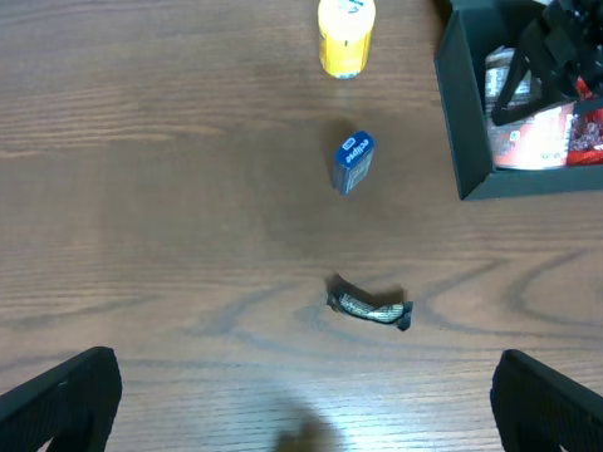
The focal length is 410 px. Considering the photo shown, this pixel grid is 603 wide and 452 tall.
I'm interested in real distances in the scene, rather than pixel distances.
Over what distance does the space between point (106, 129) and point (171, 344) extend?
263 mm

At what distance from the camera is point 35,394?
7.0 centimetres

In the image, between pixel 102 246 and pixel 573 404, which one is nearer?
pixel 573 404

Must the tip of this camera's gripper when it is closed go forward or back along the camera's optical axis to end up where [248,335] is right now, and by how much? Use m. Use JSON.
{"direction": "forward", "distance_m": 0.316}

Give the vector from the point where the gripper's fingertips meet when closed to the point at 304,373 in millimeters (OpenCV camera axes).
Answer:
(4, 111, 305)

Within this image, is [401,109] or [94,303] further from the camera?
[401,109]

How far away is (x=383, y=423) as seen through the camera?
385 mm

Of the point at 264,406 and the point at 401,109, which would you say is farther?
the point at 401,109

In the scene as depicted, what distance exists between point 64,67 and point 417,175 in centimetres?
45.1

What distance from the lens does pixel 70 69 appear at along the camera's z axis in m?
0.51

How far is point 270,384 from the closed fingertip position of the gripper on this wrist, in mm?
328

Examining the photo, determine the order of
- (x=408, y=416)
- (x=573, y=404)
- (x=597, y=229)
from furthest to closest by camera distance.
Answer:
(x=597, y=229)
(x=408, y=416)
(x=573, y=404)

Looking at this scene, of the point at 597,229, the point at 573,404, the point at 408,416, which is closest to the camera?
the point at 573,404

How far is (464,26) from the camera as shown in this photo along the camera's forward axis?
40.9 cm

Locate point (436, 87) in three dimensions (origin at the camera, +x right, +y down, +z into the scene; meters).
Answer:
(0.158, -0.162, 0.474)

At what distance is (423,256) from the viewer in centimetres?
42.4

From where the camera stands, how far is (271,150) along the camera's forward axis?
0.46m

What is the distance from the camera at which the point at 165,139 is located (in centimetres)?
47.3

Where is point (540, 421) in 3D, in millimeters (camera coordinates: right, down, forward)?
(45, 36, 75)

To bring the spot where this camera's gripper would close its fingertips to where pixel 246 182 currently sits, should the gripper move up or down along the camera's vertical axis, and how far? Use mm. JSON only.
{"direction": "up", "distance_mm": 82}

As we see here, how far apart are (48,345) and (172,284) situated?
0.14m

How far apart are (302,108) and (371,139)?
5.13 inches

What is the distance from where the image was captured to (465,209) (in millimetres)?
435

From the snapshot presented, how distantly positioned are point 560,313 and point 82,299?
491mm

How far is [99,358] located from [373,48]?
0.49 m

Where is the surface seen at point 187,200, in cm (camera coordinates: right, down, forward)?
(-12.6, -2.9, 45.2)

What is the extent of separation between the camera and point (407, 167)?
1.477 ft
